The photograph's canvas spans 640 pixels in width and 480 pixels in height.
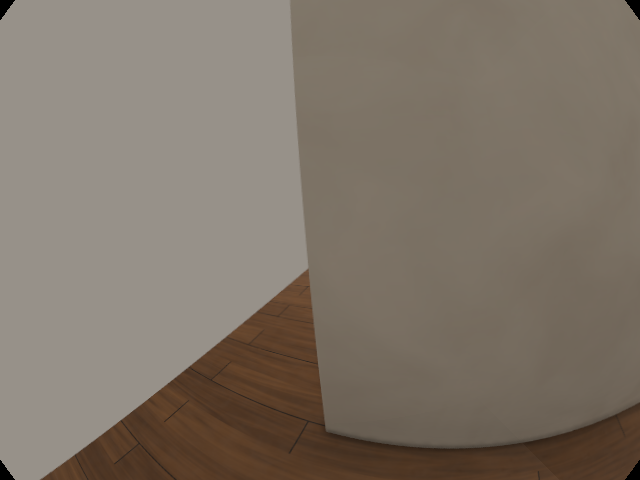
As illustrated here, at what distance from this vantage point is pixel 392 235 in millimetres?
349

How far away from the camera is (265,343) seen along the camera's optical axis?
1031 mm

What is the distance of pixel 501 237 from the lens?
28.1cm

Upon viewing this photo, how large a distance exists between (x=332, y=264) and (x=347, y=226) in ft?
0.240

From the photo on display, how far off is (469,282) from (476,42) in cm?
38.9

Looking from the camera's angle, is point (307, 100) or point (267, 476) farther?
point (267, 476)

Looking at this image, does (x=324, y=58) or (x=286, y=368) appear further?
(x=286, y=368)

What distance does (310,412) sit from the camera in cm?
63.8

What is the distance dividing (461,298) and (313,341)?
33.38 inches

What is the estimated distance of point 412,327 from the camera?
1.222ft

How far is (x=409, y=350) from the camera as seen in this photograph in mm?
385

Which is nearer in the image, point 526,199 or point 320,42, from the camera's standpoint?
point 526,199

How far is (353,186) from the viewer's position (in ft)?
1.158

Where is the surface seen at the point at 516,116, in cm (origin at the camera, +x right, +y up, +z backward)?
(29.1, 18.3, -22.4)

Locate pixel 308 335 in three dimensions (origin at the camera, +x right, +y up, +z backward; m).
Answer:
(-0.057, -0.470, -1.085)

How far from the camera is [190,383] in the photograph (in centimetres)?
73.5

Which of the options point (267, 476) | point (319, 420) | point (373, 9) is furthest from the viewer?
point (319, 420)

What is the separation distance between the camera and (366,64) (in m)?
0.290

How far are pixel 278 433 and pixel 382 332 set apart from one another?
1.724 feet

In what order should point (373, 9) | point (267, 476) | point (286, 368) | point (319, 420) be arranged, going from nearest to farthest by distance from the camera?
1. point (373, 9)
2. point (267, 476)
3. point (319, 420)
4. point (286, 368)

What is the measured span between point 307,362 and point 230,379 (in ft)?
1.093

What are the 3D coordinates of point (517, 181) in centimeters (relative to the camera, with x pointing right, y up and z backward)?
(29.2, 8.6, -25.1)

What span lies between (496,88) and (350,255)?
1.197 feet
